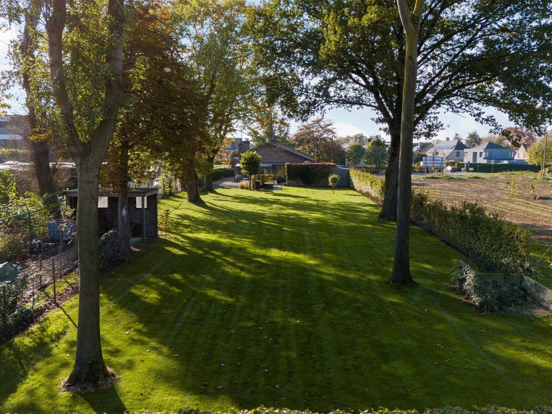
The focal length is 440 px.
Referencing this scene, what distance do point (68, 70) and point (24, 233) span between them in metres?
9.99

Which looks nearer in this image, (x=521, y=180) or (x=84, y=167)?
(x=84, y=167)

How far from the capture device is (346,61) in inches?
825

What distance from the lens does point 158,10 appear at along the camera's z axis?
56.1 feet

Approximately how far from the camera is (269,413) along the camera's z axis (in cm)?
530

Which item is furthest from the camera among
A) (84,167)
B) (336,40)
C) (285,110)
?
(285,110)

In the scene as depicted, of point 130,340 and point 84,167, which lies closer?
point 84,167

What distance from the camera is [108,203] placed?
1971cm

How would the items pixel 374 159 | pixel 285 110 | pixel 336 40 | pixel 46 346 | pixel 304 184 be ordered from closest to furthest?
1. pixel 46 346
2. pixel 336 40
3. pixel 285 110
4. pixel 304 184
5. pixel 374 159

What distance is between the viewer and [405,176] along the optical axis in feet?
44.1

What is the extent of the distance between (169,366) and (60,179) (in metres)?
23.5

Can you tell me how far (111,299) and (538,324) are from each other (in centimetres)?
1074

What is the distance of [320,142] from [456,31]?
5400 centimetres

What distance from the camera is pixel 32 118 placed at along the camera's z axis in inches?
764

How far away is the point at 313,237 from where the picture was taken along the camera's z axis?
2116 cm

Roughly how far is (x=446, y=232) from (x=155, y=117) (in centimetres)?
1315

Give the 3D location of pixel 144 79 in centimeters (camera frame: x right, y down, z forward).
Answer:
(-419, -408, 1452)

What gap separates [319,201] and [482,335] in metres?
27.6

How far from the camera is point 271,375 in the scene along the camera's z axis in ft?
25.8

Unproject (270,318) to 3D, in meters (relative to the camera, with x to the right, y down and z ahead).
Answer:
(-0.12, 2.69, 10.71)

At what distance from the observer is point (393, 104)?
2236 cm

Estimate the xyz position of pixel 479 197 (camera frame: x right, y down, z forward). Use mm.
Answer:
(17735, -781, 37553)

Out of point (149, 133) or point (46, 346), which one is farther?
point (149, 133)
